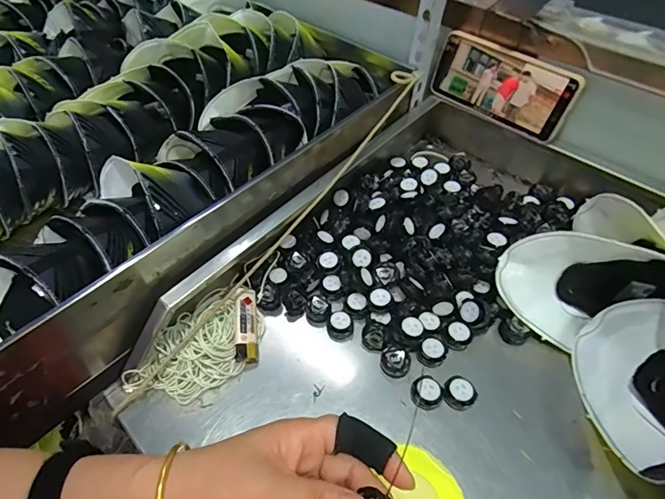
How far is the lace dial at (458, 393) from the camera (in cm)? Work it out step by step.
Endpoints: (459, 375), (459, 410)
Physical span ≈ 3.2 cm
Span in the image = 410 - 375 = 35 px
Focal length ≈ 420 px
Depth = focal length × physical span / span in the image = 420 × 3.2 / 35 = 38.4 cm
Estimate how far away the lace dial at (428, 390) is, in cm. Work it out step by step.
Endpoints: (426, 375), (426, 410)
Physical span ≈ 3.2 cm
Span in the image = 410 - 375 = 35 px
Depth = focal length × physical span / span in the image = 420 × 3.2 / 35 = 38.4 cm
